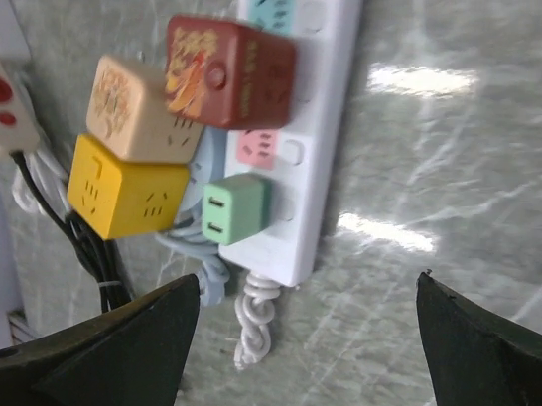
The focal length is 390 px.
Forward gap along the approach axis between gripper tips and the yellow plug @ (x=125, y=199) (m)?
0.115m from the fingertips.
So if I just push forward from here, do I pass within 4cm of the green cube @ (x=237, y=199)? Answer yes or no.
No
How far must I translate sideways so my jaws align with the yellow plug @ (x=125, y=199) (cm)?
Just about 13.4cm left.
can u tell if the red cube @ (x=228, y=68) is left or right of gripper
I'd say left.
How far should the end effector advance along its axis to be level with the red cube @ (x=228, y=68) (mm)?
The red cube @ (x=228, y=68): 117mm.
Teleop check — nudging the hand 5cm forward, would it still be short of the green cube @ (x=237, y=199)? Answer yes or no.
Yes
